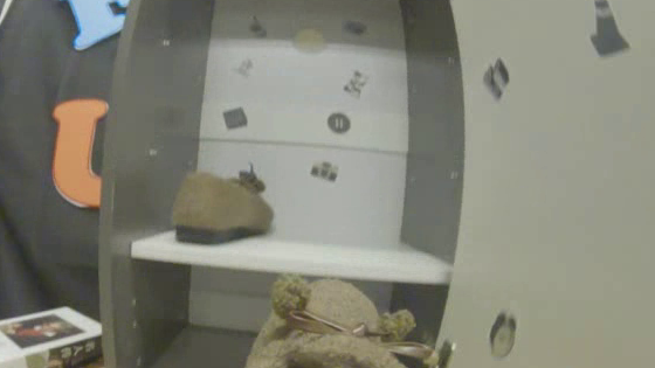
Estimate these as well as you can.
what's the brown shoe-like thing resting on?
The white shelf
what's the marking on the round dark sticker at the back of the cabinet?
Two light vertical bars, like a pause symbol
How far does the grey shoe cabinet @ (158, 166) lie from the point of view of this shot (metres)? A rough figure will do.
Looks like 0.44 m.
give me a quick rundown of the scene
An open grey cabinet with small dark stickers on its back panel has a brown shoe-like item on a white shelf and a fuzzy brown item with a ribbon lower down in front. Blue and orange letter shapes are against a dark background on the left, with a white box with a picture on it below them. A pale panel with more stickers fills the right side.
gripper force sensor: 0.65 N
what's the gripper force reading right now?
0.65 N
